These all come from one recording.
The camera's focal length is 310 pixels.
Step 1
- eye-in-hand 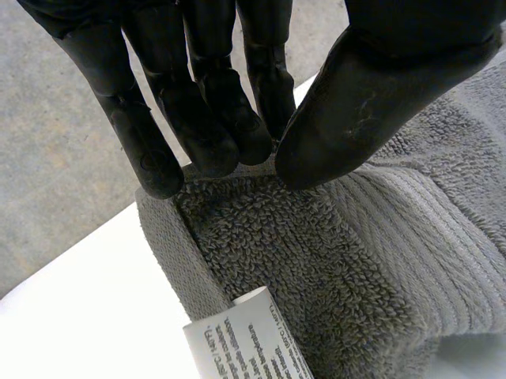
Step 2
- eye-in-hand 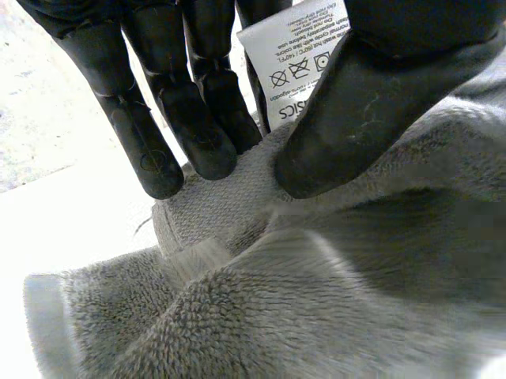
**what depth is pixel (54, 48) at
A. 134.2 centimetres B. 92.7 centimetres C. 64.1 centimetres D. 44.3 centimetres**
D

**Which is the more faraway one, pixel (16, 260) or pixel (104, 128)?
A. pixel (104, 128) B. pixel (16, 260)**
A

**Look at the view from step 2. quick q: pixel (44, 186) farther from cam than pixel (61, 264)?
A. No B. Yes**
B

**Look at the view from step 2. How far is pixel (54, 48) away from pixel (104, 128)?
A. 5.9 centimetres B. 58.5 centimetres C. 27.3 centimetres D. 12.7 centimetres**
D

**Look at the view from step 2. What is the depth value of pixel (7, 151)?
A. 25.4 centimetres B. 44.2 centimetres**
B

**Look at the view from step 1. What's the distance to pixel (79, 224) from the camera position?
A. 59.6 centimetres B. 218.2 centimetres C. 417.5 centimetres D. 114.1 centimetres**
A

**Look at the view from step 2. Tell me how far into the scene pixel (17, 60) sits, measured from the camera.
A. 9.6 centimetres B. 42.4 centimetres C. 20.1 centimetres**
B

